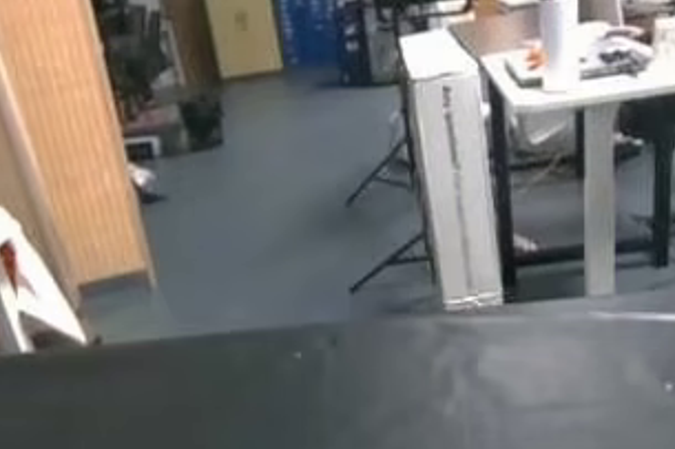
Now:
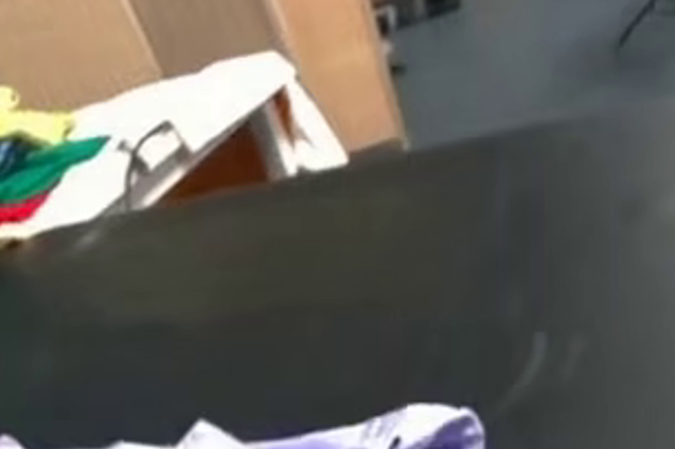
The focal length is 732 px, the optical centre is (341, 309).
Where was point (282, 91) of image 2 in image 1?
[7, 243]
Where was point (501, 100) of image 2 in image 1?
[244, 241]
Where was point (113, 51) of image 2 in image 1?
out of view
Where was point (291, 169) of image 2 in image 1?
[12, 314]
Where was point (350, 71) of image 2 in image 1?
[100, 203]
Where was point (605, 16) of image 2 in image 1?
[341, 176]
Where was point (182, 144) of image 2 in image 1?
out of view
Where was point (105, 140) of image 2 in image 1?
out of view
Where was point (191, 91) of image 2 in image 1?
out of view
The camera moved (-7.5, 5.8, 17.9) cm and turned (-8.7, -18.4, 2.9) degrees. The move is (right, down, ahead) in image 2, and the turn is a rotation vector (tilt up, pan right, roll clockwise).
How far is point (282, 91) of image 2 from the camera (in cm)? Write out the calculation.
In image 1: (7, 243)
Lens distortion: small
Corrected for the turn = (7, 243) rotated by (8.7, 18.4, -2.9) degrees = (253, 149)
Disparity in y = 149 - 91 = 58 px
Pixels from centre = 149 - 309 = -160 px
Depth = (focal length * move down - pixels from centre * move ahead) / disparity = (732 * 5.8 - (-160) * 17.9) / 58 = (4245.6 - (-2864)) / 58 = 7109.6 / 58 = 122.6 cm
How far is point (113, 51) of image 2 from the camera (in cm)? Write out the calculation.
In image 1: out of view, so can't triangulate
Depth: about 234.8 cm
